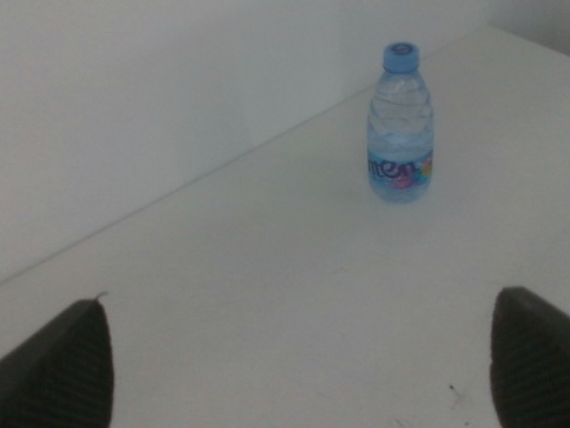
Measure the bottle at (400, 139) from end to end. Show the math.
Physical size ≈ 15.9 cm
Edge pixels: (400, 43), (400, 202)
Apparent size = 202 - 43 = 159 px
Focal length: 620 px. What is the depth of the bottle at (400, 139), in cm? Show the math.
Depth = focal length × physical size / apparent size = 620 × 15.9 / 159 = 62.0 cm
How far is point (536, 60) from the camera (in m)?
0.820
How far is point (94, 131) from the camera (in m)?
0.610
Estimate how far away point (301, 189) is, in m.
0.685
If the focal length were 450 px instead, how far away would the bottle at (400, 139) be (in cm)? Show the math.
Depth = focal length × physical size / apparent size = 450 × 15.9 / 159 = 45.0 cm
